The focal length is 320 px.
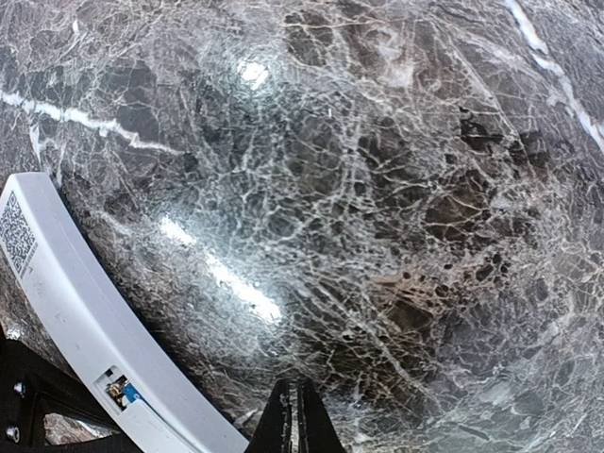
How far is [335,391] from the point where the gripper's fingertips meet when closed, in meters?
0.02

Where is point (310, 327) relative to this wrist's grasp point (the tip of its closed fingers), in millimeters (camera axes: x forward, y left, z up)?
(4, -5, 20)

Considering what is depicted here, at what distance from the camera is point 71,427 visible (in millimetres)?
146

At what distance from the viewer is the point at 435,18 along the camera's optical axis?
7.5 centimetres

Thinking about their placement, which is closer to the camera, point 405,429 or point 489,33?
point 489,33

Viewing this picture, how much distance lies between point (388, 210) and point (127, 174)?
0.291 feet

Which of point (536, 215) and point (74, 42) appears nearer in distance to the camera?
point (536, 215)

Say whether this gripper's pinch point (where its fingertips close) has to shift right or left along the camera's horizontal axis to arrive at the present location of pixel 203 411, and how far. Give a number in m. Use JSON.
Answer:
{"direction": "left", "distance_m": 0.033}

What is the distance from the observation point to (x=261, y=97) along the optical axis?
0.296ft

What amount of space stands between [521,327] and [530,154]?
5.4 cm

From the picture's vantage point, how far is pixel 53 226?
0.331 feet

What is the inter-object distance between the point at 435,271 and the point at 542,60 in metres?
0.07

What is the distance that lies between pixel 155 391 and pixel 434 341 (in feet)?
0.30

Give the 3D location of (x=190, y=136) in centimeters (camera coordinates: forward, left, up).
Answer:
(9.7, 3.3, 2.9)

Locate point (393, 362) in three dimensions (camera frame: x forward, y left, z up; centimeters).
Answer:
(9.3, -3.2, -4.3)

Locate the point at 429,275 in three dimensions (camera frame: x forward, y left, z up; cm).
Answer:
(8.7, -4.0, -1.4)

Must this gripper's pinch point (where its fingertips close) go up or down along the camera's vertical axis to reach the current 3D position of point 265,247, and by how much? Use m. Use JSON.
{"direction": "up", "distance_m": 0.046}

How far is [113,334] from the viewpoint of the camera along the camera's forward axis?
9.6 centimetres

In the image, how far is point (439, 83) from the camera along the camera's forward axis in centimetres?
7.8

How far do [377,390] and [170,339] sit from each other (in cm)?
7.7

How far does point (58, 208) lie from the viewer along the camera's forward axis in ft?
0.35

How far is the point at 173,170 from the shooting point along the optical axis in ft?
0.33

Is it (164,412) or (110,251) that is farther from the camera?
(110,251)

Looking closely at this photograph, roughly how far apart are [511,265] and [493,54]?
6.3 centimetres

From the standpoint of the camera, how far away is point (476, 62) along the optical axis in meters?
0.07
